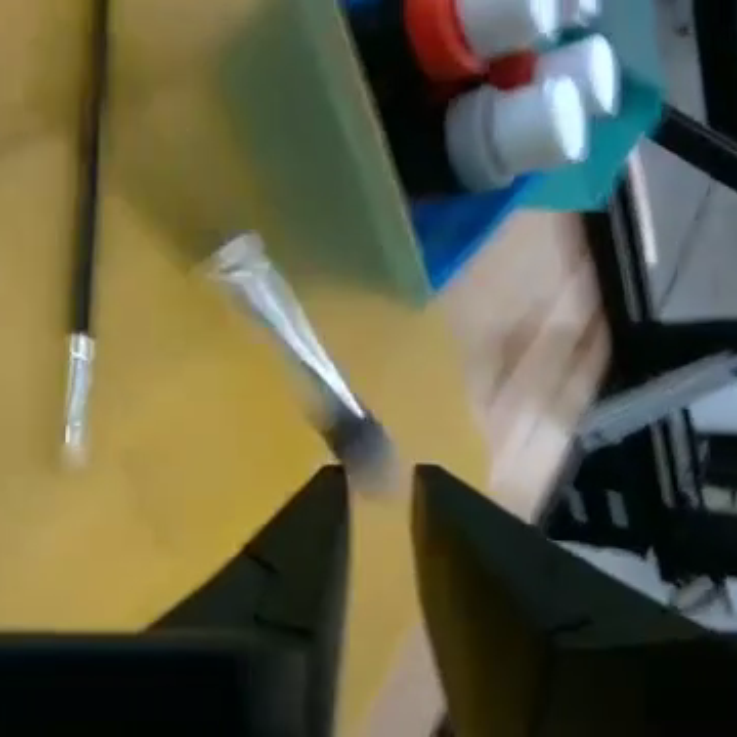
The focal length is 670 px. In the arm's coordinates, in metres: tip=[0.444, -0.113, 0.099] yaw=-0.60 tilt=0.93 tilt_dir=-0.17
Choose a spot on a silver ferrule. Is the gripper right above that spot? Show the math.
Silver ferrule: pixel (82, 344)
Spot straight below the gripper: (44, 444)
Offset right in the image: about 0.010 m
Offset up in the image: about 0.028 m
Image right, in the arm's axes = (cos(yaw), sin(yaw)) = (cos(-0.60), sin(-0.60)) = (0.825, -0.565)
Image up, in the arm's axes = (-sin(yaw), cos(yaw)) = (0.565, 0.825)
Move = offset right * image right + offset up * image up = 0.010 * (0.825, -0.565) + 0.028 * (0.565, 0.825) = (0.024, 0.017) m
Target = tip + move = (0.444, -0.113) + (0.024, 0.017) = (0.468, -0.096) m
Length of the move = sqrt(0.024^2 + 0.017^2) = 0.029 m
Lined up (within 0.02 m)? 0.029 >= 0.02, so no
